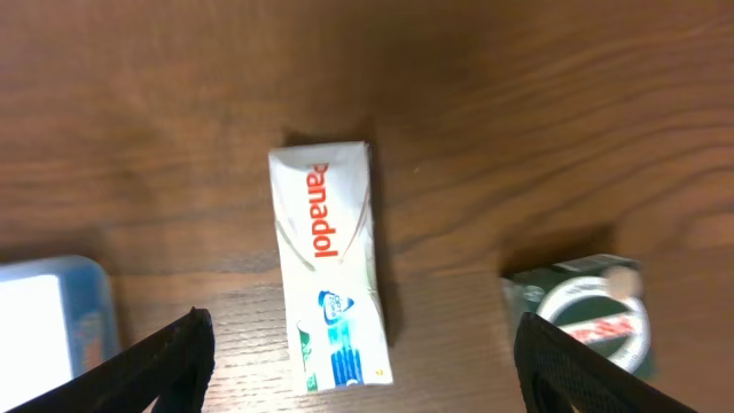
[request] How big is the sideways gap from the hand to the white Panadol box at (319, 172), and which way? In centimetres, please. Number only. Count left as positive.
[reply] 2
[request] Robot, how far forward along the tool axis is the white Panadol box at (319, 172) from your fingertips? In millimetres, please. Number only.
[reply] 99
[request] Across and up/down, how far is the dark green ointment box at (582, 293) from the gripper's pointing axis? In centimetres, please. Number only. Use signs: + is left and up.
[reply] -11, -5
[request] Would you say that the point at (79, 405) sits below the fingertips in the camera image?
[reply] yes
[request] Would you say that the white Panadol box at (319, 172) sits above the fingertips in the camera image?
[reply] yes
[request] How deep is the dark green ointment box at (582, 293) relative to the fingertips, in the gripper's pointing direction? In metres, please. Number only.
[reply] 0.08
